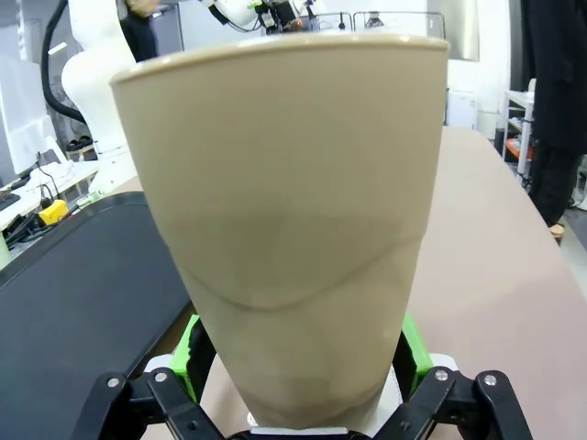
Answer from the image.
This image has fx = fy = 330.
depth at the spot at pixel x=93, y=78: 0.520m.
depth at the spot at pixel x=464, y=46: 2.932m.
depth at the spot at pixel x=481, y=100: 3.158m.
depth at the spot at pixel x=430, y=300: 0.208m.
